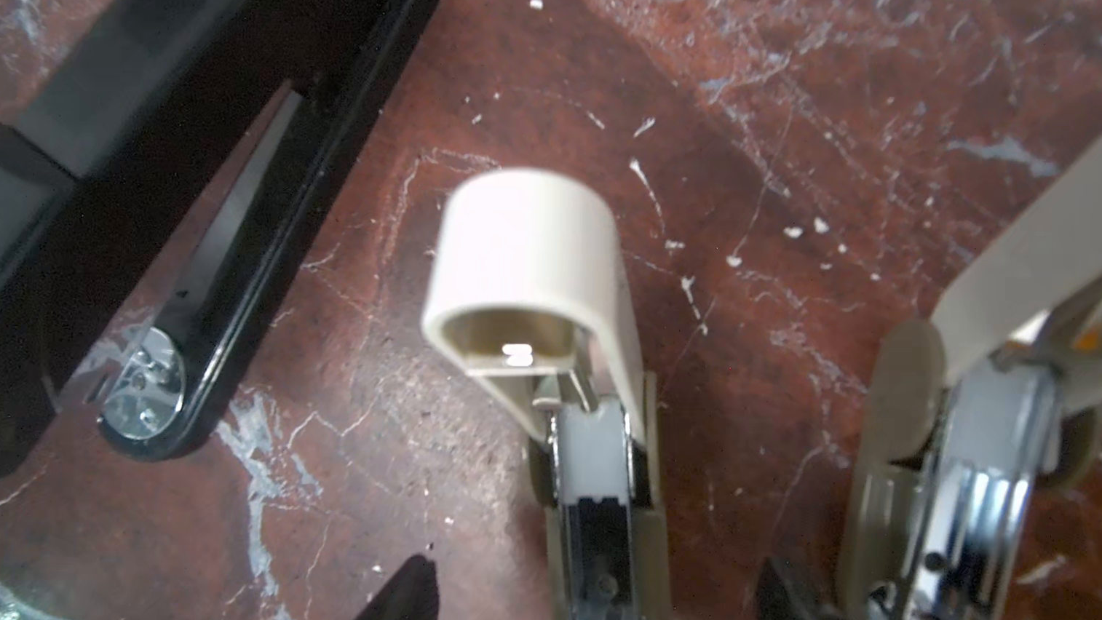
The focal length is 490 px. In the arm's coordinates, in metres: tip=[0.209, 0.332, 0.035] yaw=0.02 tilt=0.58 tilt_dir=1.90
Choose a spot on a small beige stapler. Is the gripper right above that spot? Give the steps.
Small beige stapler: pixel (595, 463)
Where the gripper would land: (591, 566)
Error right in the picture ≈ 0.001 m
Error up in the picture ≈ 0.020 m
Picture right, in the arm's axes = (cos(yaw), sin(yaw)) = (cos(0.02), sin(0.02)) = (1.000, 0.020)
Picture up, in the arm's axes = (-sin(yaw), cos(yaw)) = (-0.020, 1.000)
Move = error right × picture right + error up × picture up = 0.001 × (1.000, 0.020) + 0.020 × (-0.020, 1.000) = (0.001, 0.020) m
New position = tip + move = (0.209, 0.332) + (0.001, 0.020) = (0.210, 0.352) m
Distance to move = √(0.001² + 0.020²) = 0.02002 m
Lined up (within 0.02 m)? 0.02002 ≥ 0.02, so no
